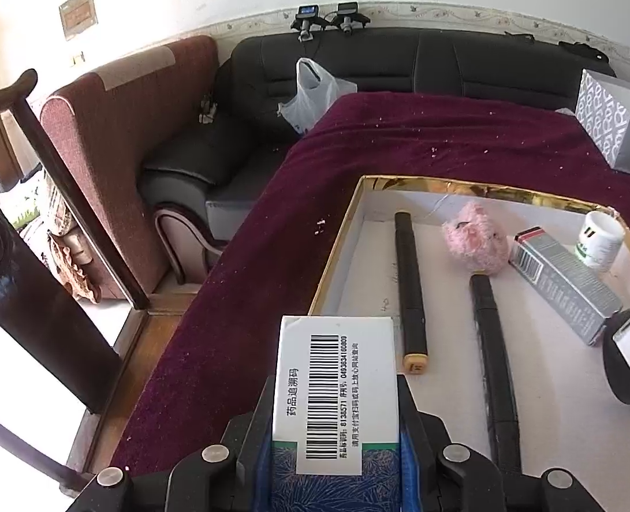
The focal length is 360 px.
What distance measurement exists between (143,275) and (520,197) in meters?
1.30

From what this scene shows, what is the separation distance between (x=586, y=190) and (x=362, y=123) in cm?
30.0

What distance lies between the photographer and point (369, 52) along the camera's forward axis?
4.023 ft

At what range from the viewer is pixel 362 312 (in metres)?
0.21

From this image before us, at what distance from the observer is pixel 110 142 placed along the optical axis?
96.2 cm

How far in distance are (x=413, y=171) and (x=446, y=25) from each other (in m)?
1.40

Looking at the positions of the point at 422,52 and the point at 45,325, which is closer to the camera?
the point at 45,325

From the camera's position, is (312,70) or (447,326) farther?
(312,70)

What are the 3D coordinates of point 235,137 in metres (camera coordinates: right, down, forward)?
(-0.306, -0.461, 1.287)

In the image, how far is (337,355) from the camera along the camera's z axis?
0.09 meters

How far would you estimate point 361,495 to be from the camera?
0.07m

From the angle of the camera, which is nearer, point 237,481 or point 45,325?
point 237,481

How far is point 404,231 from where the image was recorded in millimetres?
253

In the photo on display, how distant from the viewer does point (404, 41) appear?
3.925 ft

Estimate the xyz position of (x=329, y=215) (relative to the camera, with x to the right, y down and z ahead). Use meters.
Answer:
(0.012, -0.034, 0.294)

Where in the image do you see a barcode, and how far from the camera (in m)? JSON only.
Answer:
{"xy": [330, 428], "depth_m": 0.081}

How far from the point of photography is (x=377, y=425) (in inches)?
3.19

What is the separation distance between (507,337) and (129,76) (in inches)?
50.21
